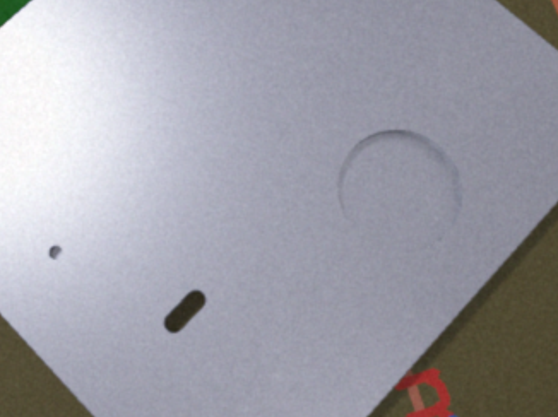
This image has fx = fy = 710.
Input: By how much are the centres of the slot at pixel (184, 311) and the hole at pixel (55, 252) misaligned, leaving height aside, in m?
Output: 0.047
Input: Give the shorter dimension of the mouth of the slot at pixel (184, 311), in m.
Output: 0.007
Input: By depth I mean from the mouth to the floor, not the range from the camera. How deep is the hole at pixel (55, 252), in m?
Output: 0.005
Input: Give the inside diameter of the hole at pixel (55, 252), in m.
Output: 0.005
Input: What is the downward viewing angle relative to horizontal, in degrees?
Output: 80
